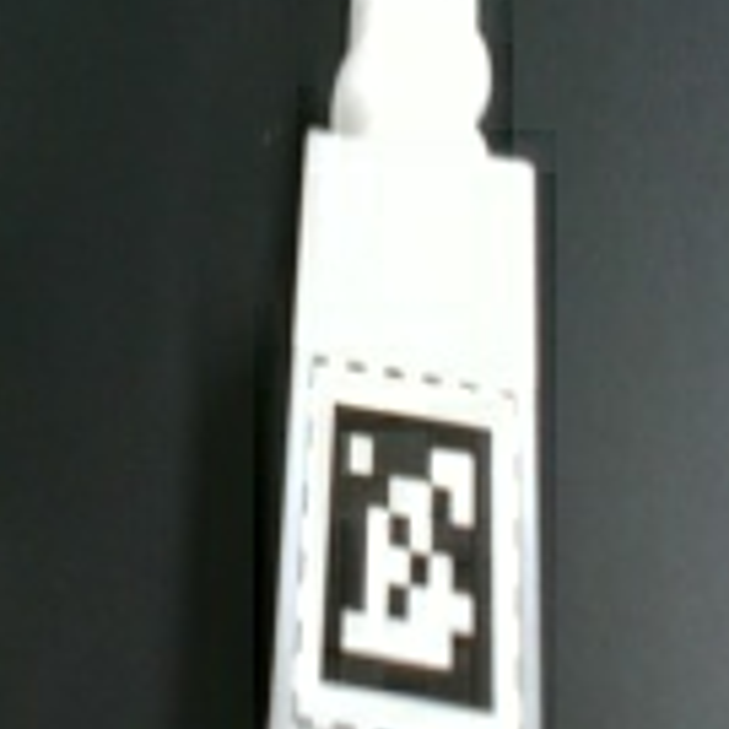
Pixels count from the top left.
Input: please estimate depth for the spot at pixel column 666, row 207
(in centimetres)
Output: about 14.9 centimetres
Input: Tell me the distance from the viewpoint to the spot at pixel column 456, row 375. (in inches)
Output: about 4.2 inches
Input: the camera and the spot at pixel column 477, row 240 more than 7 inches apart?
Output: no
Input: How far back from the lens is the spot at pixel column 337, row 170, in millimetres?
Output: about 111 millimetres
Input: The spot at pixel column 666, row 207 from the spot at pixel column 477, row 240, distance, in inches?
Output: about 2.1 inches
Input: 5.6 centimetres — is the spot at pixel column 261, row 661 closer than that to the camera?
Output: no
